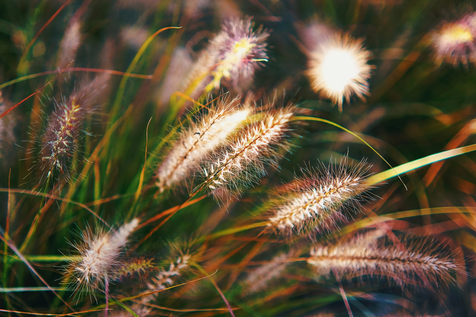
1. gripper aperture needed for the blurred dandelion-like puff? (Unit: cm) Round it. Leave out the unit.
4
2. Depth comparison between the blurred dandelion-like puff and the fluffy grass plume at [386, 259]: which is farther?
blurred dandelion-like puff
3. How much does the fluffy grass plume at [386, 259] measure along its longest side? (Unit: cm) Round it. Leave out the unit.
8
